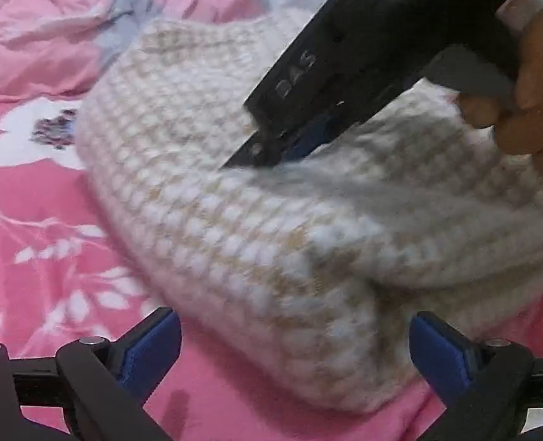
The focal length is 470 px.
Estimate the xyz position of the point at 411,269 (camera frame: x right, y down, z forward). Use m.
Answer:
(0.050, 0.018, 0.165)

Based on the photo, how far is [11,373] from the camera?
0.082 m

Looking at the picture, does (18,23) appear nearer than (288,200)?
No

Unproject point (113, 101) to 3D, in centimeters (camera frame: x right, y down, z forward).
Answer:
(-10.3, -7.6, 29.2)

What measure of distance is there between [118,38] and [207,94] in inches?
15.91

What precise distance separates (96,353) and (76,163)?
32.4cm

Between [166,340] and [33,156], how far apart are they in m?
0.349

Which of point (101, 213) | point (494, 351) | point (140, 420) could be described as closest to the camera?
point (140, 420)

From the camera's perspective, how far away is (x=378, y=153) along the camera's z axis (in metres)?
0.208

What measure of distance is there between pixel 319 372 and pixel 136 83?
22.7cm

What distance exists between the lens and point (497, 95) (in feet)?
0.566

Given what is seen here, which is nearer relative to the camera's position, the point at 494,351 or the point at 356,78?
the point at 494,351

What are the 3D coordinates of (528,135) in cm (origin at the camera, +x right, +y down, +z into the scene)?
(10.1, -3.3, 16.7)

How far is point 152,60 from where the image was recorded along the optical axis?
31.7 cm

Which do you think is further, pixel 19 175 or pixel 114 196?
pixel 19 175

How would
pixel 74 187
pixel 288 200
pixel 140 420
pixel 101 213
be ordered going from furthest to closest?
1. pixel 74 187
2. pixel 101 213
3. pixel 288 200
4. pixel 140 420

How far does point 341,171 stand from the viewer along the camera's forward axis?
0.201 meters

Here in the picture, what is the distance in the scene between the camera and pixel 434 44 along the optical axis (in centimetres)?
16.4

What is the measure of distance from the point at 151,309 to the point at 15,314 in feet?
0.224

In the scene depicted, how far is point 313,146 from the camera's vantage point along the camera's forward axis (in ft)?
0.649

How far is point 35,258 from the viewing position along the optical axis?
244mm

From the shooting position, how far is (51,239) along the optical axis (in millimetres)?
262

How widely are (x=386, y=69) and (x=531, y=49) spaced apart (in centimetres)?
5.7
